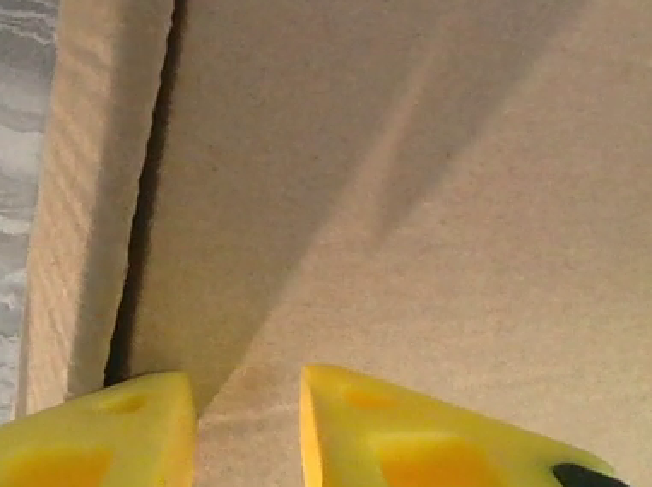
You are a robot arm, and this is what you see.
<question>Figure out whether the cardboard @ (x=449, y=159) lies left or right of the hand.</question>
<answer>Right, judging by the image.</answer>
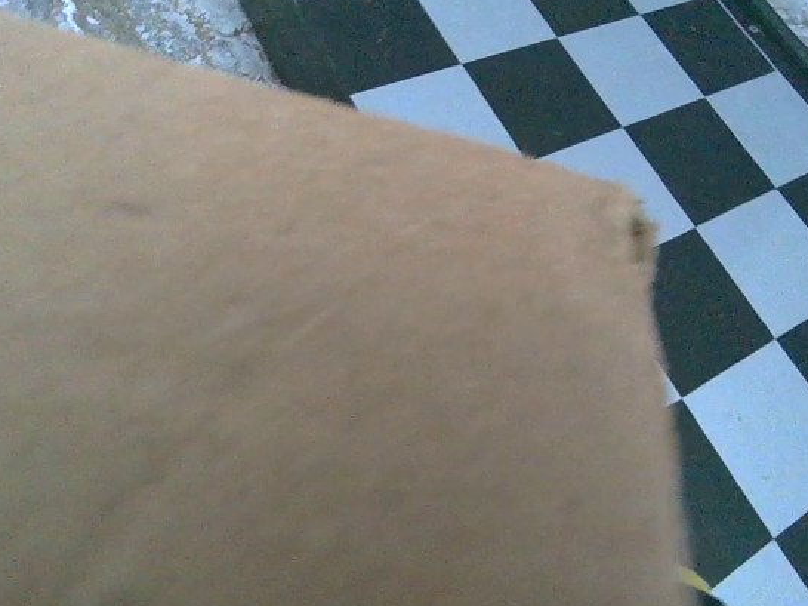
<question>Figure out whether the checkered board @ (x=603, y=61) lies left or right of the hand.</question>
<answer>Right, judging by the image.</answer>
